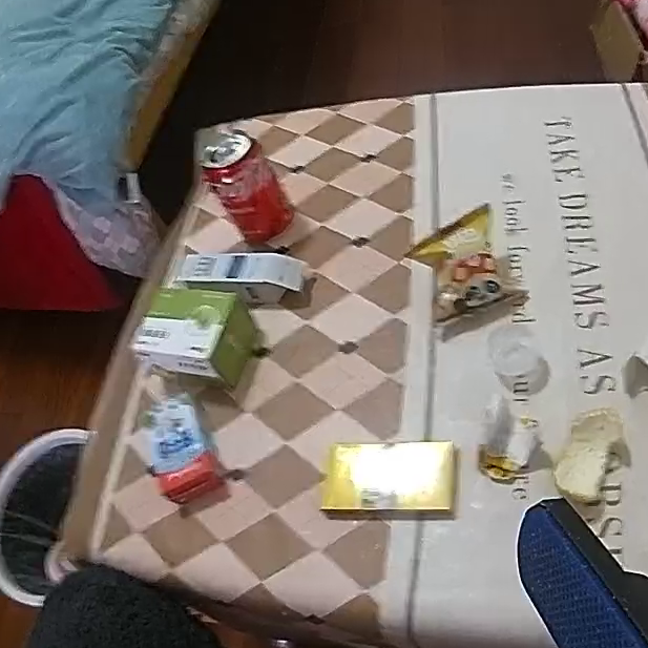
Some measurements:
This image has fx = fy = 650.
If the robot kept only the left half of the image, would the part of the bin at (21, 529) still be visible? Yes.
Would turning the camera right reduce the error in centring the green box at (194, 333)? No.
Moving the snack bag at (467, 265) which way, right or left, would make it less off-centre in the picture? Left.
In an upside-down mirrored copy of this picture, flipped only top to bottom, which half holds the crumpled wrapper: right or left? Right.
